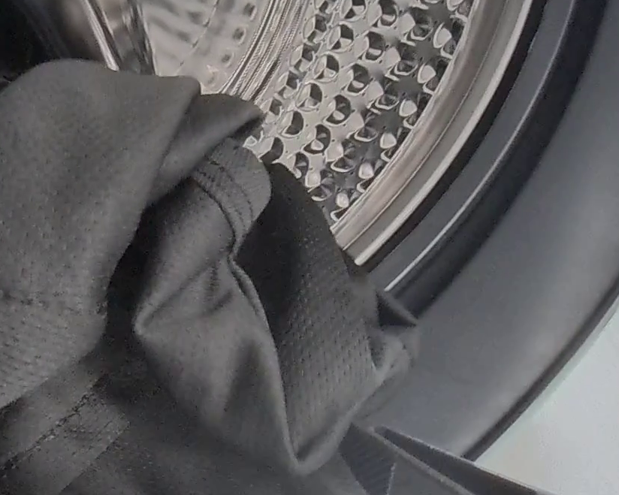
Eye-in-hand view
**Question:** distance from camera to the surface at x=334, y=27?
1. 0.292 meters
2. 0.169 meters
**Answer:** 1

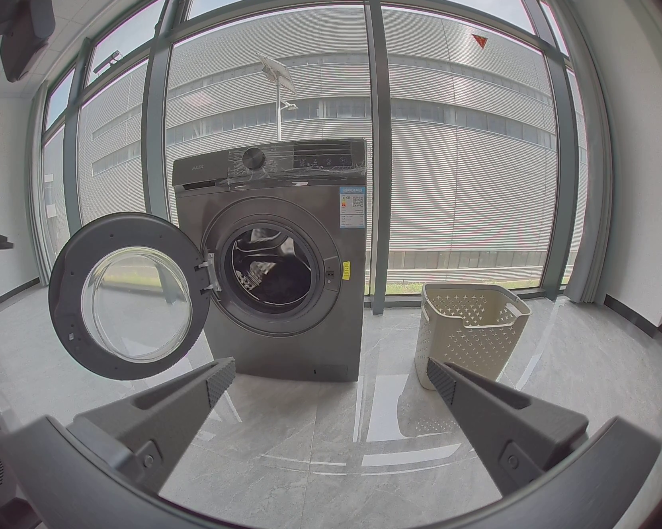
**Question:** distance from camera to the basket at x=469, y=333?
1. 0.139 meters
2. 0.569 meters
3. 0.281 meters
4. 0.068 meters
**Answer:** 2

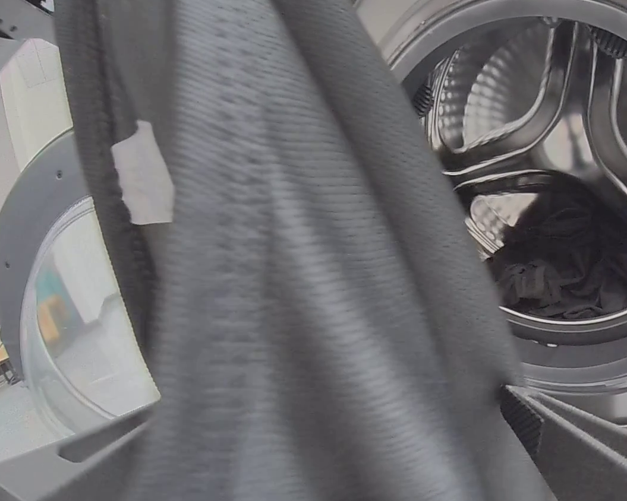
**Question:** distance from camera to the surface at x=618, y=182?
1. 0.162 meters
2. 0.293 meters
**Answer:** 2

